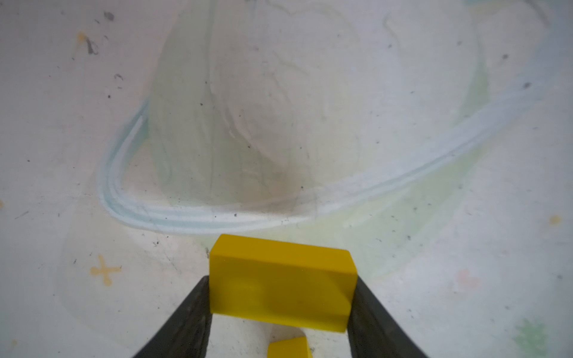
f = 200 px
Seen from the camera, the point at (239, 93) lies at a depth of 12cm.
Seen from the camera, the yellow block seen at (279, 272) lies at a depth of 8cm.
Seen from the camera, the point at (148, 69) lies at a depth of 12cm.
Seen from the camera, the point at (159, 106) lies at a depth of 12cm.
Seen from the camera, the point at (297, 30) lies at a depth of 11cm.
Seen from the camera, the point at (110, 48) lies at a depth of 12cm.
